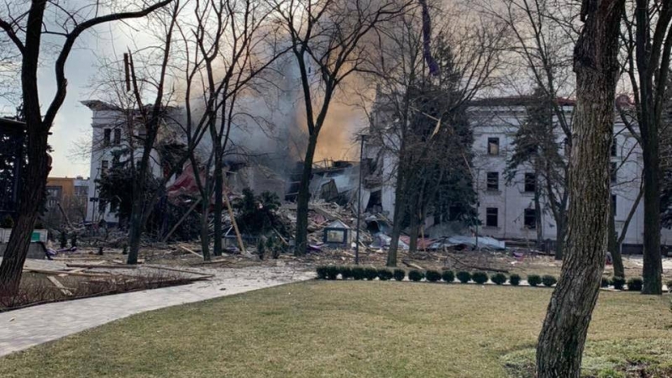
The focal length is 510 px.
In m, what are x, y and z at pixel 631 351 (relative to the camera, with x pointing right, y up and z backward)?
(3.27, -1.80, -5.70)

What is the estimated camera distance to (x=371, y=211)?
42531 mm

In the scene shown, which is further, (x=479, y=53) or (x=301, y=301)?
(x=479, y=53)

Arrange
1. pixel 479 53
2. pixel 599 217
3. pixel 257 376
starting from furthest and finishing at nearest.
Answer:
pixel 479 53 → pixel 257 376 → pixel 599 217

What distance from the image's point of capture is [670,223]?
38.0m

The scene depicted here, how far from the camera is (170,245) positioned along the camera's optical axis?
2752cm

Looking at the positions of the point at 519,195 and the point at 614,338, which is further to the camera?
the point at 519,195

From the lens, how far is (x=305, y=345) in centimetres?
592

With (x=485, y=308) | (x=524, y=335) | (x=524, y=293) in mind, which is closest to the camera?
(x=524, y=335)

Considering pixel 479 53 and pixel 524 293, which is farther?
pixel 479 53

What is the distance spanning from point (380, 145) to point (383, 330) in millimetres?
16433

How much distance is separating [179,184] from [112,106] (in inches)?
435

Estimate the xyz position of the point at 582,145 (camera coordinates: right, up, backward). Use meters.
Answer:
(1.84, 0.32, -3.85)

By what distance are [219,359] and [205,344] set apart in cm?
76

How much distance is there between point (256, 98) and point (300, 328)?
26066mm

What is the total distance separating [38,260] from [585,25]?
702 inches

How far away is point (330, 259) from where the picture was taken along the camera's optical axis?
2245cm

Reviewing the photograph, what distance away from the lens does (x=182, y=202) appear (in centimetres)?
3241

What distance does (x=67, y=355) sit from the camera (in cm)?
537

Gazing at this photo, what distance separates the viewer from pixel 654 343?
20.3ft

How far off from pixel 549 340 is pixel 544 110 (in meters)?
22.2

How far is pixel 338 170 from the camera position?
4809 centimetres

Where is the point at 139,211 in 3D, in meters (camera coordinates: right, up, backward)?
(-7.22, -0.82, -18.94)
